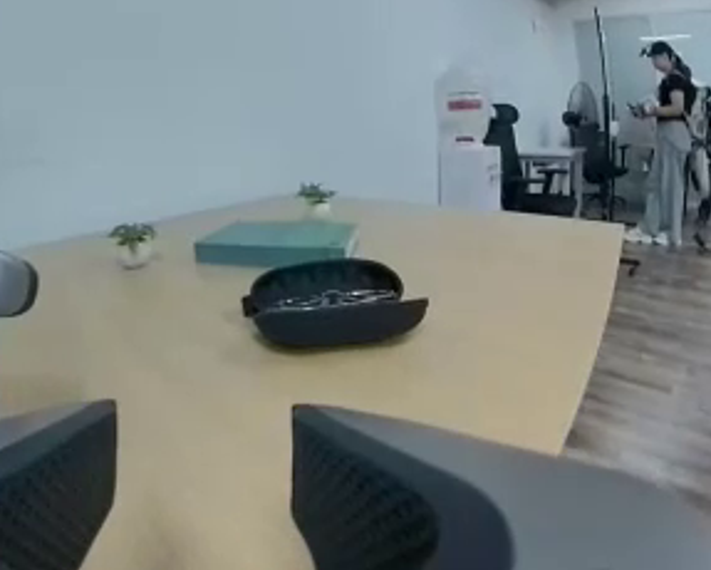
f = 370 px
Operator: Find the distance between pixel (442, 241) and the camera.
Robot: That's 27.9 in.
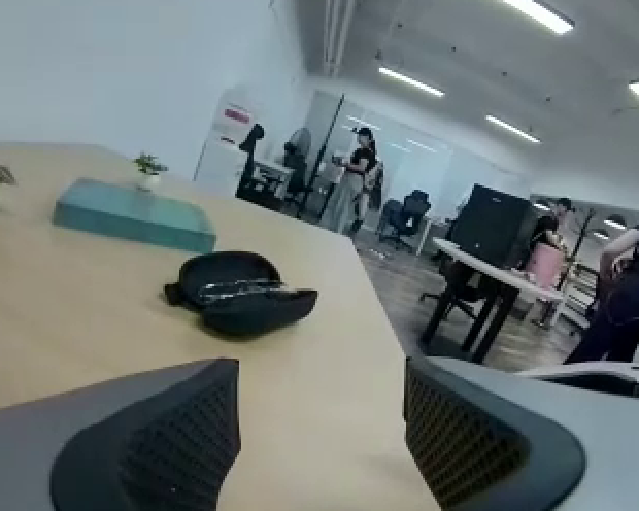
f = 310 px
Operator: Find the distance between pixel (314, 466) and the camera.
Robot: That's 8.7 in.
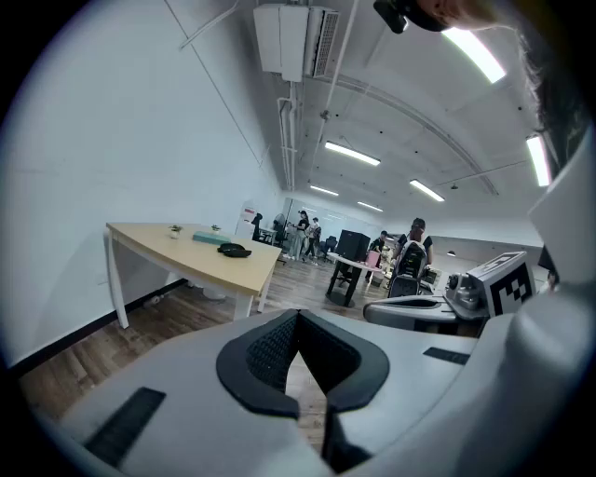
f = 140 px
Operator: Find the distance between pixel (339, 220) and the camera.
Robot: That's 206.9 in.
